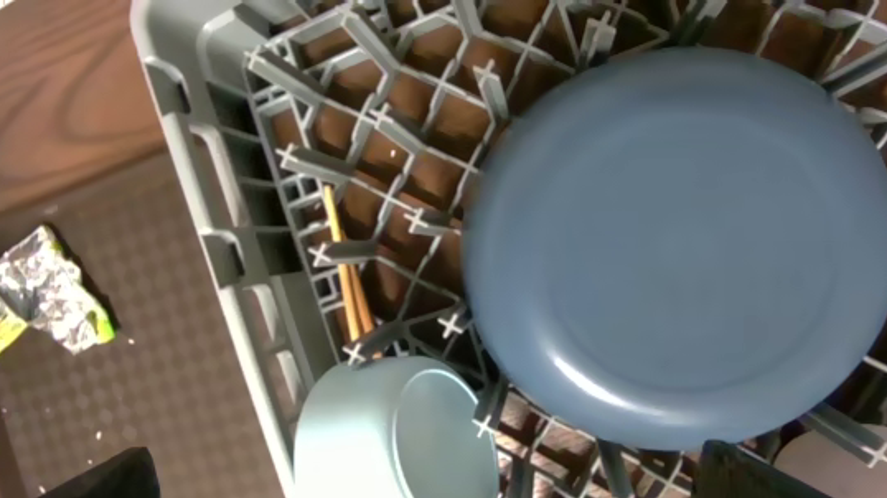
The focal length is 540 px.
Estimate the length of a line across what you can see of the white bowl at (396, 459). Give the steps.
Physical span ~ 10.3 cm
Edges: (296, 482), (496, 461)
Span in the image = sqrt((496 - 296)**2 + (482 - 461)**2) = 201 px
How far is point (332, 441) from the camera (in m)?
0.237
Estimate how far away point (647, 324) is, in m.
0.233
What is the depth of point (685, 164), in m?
0.222
